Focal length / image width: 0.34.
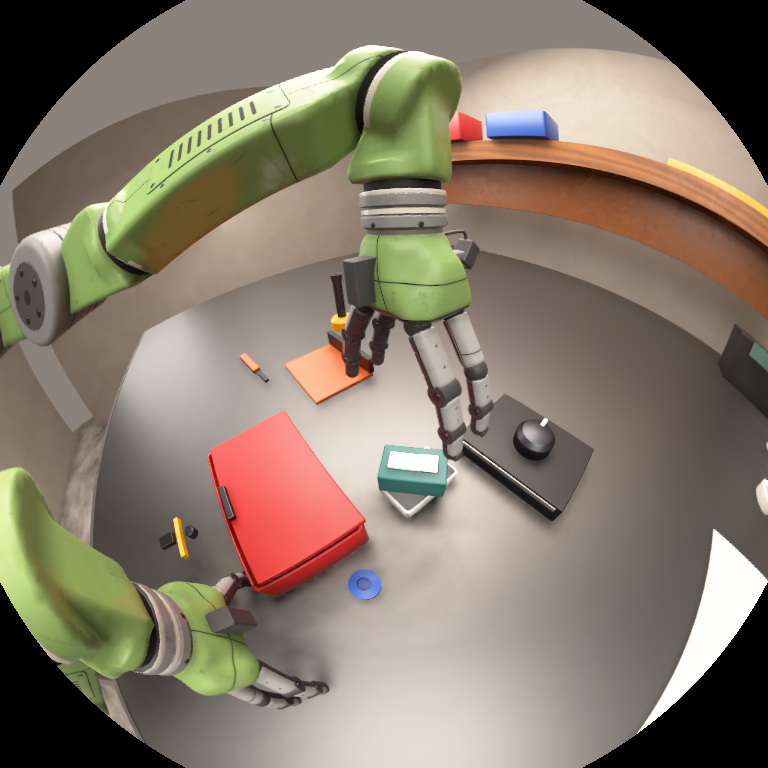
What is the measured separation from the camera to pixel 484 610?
187mm

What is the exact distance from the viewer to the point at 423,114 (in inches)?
3.40

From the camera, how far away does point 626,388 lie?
1.394 ft

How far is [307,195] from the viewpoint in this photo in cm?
196.8

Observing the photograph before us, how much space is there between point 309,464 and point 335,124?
12.59 inches

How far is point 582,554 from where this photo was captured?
0.207 m

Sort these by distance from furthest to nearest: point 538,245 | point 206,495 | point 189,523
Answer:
point 538,245, point 206,495, point 189,523

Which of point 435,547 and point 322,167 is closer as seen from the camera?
point 322,167

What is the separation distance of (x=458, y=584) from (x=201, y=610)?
0.246m

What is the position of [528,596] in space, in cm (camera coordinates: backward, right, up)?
(-18.8, 16.0, -23.5)

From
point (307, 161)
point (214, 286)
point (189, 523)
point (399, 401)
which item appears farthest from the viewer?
point (214, 286)

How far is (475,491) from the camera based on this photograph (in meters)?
0.308

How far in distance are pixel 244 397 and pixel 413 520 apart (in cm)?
41.1

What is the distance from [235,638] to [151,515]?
0.335 m

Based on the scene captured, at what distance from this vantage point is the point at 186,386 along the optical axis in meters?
0.542

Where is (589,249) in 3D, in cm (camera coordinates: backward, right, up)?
(-121.7, 140.3, 91.8)

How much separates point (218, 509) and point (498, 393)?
0.508 metres

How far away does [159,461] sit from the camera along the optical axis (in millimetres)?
355

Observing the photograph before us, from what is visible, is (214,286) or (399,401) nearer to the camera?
(399,401)

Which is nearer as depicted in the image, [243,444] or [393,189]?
[393,189]

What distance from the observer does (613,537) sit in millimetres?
208

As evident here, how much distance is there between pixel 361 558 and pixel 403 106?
38.6 centimetres

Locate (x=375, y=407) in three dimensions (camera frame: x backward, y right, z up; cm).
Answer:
(-44.8, -1.5, -4.1)
